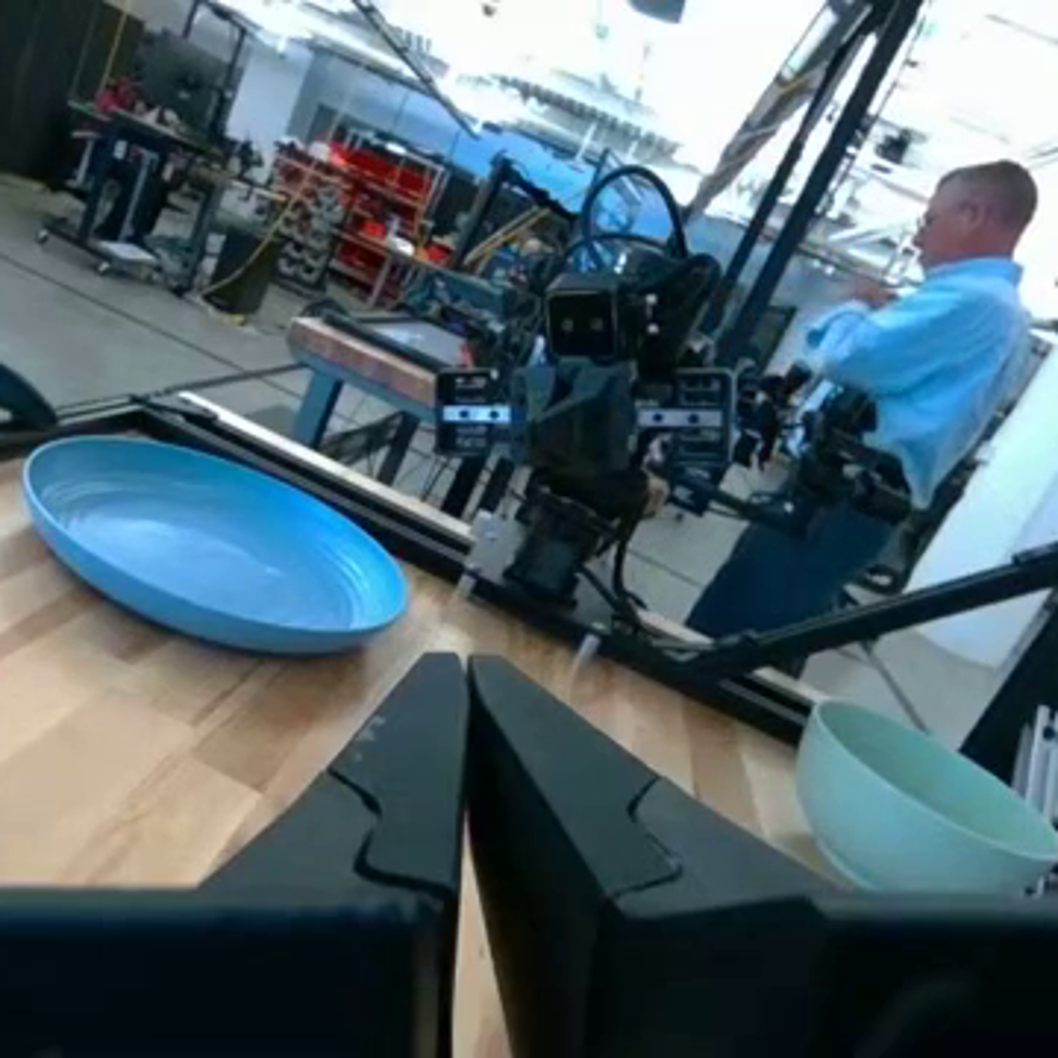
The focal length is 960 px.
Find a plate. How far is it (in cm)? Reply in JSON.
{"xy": [204, 545], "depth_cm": 64.8}
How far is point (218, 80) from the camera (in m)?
4.768
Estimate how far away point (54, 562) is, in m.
0.542
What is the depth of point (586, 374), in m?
0.581
